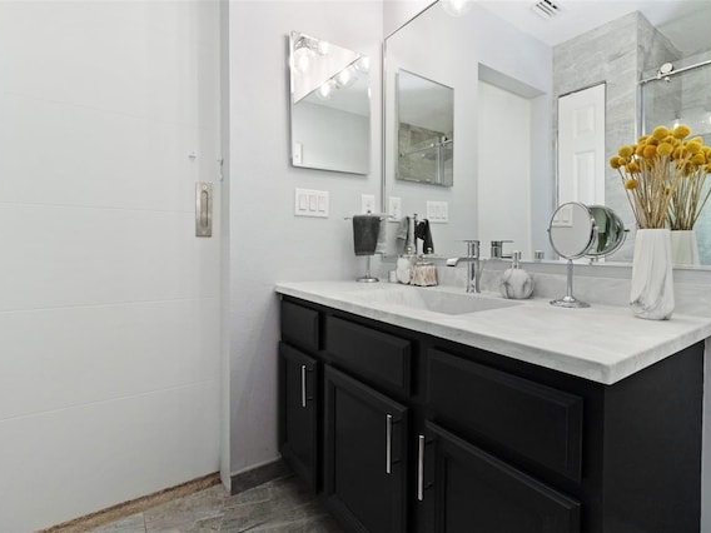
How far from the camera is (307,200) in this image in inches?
70.3

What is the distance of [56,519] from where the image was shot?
55.8 inches

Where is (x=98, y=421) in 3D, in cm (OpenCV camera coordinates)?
(-96, 57, 149)

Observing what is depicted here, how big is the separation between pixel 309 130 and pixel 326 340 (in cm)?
98

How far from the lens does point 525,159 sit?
1386mm

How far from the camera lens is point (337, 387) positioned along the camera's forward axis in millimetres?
1280

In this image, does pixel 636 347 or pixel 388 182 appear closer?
pixel 636 347

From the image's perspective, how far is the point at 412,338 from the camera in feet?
3.25

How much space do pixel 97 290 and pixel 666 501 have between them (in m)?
1.77

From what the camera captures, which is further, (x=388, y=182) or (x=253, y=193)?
(x=388, y=182)

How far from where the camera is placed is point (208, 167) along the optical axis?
5.52 ft

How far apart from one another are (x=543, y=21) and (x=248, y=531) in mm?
2059

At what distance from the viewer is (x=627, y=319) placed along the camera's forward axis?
3.07ft

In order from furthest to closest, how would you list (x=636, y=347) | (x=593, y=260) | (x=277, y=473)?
(x=277, y=473) → (x=593, y=260) → (x=636, y=347)

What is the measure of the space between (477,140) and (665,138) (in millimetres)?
725

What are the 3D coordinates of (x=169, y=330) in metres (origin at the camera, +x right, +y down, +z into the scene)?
(-0.75, 0.26, 1.62)

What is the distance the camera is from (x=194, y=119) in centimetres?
165

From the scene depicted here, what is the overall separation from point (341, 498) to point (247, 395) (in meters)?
0.60

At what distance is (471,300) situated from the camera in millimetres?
1383

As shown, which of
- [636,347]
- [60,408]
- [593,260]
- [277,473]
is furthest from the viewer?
[277,473]

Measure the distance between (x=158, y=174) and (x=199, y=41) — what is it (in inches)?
23.2

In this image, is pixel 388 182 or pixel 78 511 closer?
pixel 78 511

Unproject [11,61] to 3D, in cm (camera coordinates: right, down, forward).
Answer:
(-111, -66, 130)
